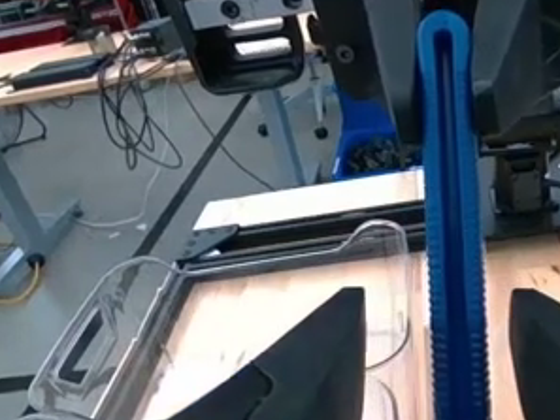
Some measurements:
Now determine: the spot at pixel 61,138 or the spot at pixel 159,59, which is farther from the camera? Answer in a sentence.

For the spot at pixel 61,138 versus the spot at pixel 159,59, the deeper object is the spot at pixel 61,138.

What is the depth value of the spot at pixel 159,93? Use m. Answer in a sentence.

The distance from the camera to the spot at pixel 159,93 comes out to 3.95 m.

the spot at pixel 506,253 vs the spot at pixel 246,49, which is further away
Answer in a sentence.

Of the spot at pixel 506,253 and the spot at pixel 246,49, the one farther from the camera is the spot at pixel 506,253.

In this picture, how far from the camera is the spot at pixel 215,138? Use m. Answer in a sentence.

The camera is separated from the spot at pixel 215,138 by 3.41 m.

